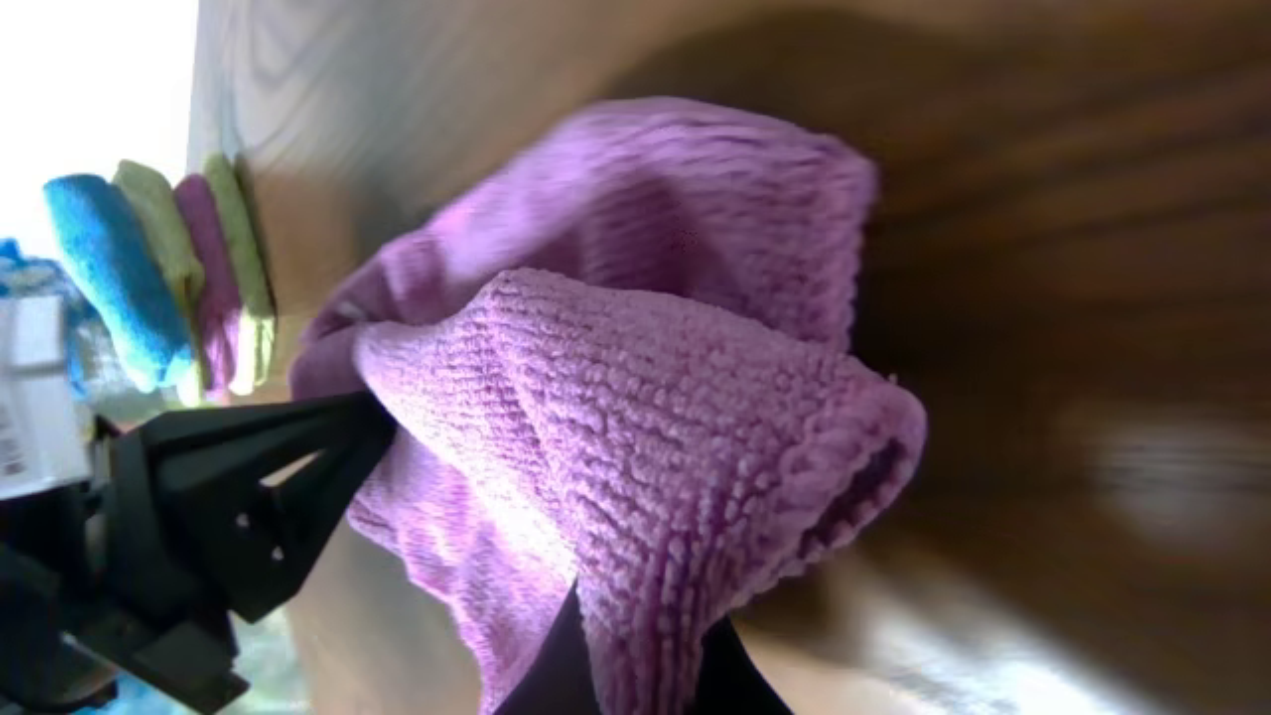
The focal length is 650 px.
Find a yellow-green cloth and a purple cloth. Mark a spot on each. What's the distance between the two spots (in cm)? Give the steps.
Yellow-green cloth: at (143, 185), depth ≈ 43.2 cm
Purple cloth: at (195, 205), depth ≈ 44.8 cm
Difference in the image plane ≈ 2.6 cm
Depth difference = 44.8 - 43.2 = 1.6 cm
Distance = √(difference in the image plane² + depth difference²) = √(2.6² + 1.6²) = 3.1 cm
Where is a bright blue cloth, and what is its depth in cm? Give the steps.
Pixel: (108, 265)
Edge pixels: (70, 176), (166, 386)
Size in the image = √((166 - 70)² + (386 - 176)²) = 231 px
Actual size ≈ 13.8 cm
Distance = focal length · actual size / size in the image = 650 · 13.8 / 231 = 38.8 cm
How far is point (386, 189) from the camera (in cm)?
21.4
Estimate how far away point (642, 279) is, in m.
0.109
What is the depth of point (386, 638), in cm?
38.7
